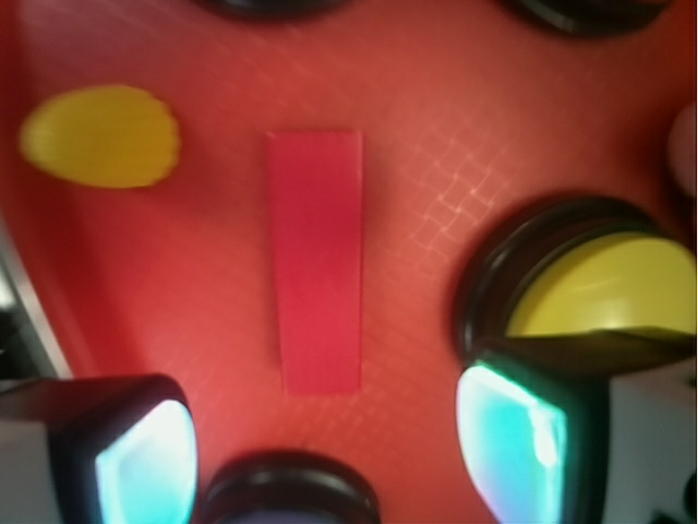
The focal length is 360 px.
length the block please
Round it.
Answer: 9 centimetres.
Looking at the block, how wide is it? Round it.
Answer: 3 centimetres.
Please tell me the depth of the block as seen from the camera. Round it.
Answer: 11 centimetres.
